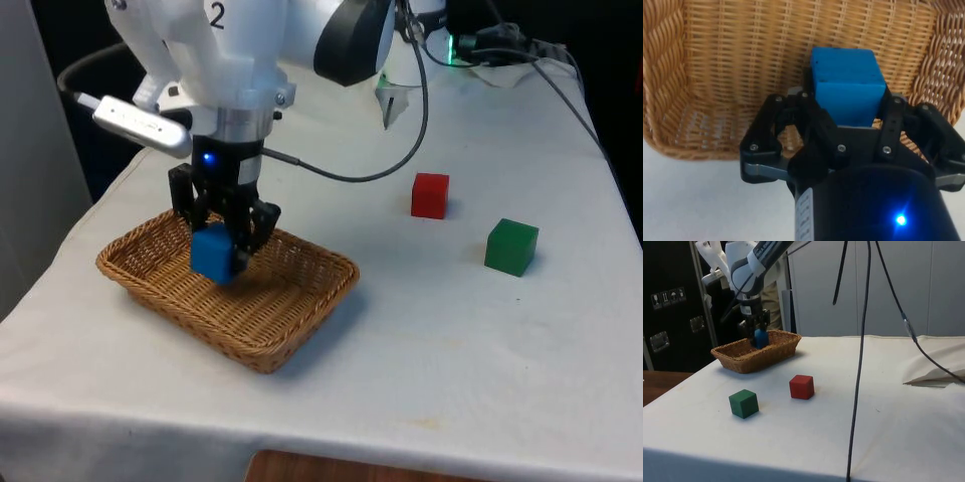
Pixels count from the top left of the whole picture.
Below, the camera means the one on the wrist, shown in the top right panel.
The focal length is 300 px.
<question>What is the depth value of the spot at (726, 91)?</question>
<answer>I'd say 29.7 cm.</answer>
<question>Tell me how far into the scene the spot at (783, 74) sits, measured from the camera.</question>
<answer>Looks like 30.0 cm.</answer>
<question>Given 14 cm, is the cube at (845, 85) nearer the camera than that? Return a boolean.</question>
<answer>False</answer>
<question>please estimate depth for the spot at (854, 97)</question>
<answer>About 19.1 cm from the camera.</answer>
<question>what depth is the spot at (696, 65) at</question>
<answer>About 27.9 cm.</answer>
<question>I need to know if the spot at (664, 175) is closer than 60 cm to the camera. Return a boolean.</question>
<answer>True</answer>
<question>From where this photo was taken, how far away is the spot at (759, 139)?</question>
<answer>Maybe 15.7 cm.</answer>
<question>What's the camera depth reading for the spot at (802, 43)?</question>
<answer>It's about 28.8 cm away.</answer>
